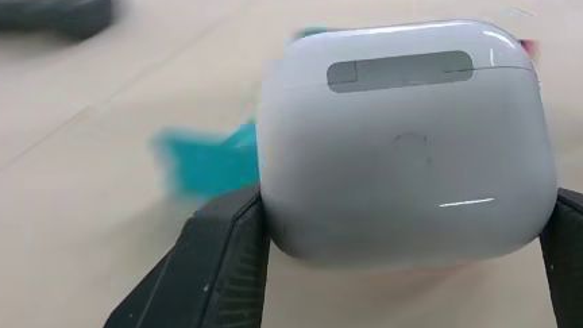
Before I do anything, I need to know how wide the case near (x=404, y=132) is. [cm] Return JSON.
Answer:
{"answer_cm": 5}
How far is the case near (x=404, y=132) from me, looking through this camera? [cm] Return JSON.
Answer:
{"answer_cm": 9}
